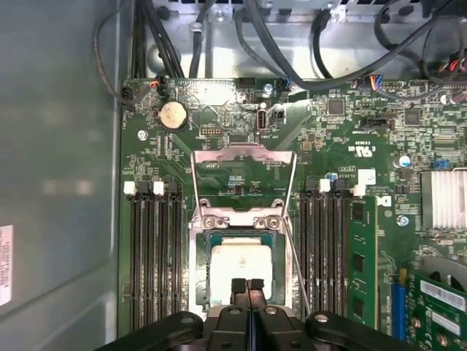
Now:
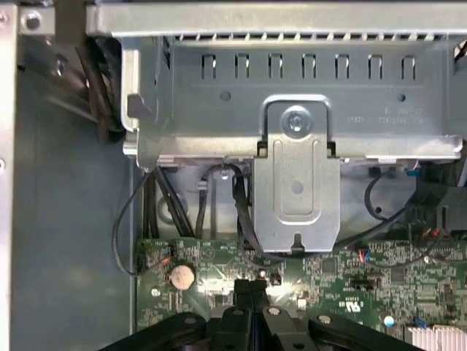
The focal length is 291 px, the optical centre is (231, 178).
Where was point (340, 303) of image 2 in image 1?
[349, 148]
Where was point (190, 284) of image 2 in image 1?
[181, 122]
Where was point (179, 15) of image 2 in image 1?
out of view
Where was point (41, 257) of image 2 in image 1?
out of view
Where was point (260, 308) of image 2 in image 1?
on the gripper
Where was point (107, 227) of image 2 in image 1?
[87, 17]
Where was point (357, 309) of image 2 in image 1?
[369, 154]
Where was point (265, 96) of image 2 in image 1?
out of view
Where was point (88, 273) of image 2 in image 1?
[60, 29]
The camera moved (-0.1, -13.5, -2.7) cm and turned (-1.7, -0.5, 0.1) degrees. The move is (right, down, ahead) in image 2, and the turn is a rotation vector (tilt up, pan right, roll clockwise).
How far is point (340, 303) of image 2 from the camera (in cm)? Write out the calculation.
Same point in image 1: (349, 148)
Lens distortion: small
With the camera's turn undone = (349, 148) rotated by (1.7, 0.5, -0.1) degrees = (352, 139)
Parallax in y = 139 − 303 = -164 px
Pixels from centre = 139 − 178 = -39 px
Depth = (focal length × move down − pixels from centre × move ahead) ÷ parallax = (291 × (-13.5) − (-39) × (-2.7)) ÷ (-164) = (-3928.5 − 105.3) ÷ (-164) = -4033.8 ÷ (-164) = 24.6 cm
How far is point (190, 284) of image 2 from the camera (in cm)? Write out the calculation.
Same point in image 1: (181, 122)
Lens distortion: small
With the camera's turn undone = (181, 122) rotated by (1.7, 0.5, -0.1) degrees = (183, 113)
Parallax in y = 113 − 284 = -171 px
Pixels from centre = 113 − 178 = -65 px
Depth = (focal length × move down − pixels from centre × move ahead) ÷ parallax = (291 × (-13.5) − (-65) × (-2.7)) ÷ (-171) = (-3928.5 − 175.5) ÷ (-171) = -4104 ÷ (-171) = 24.0 cm
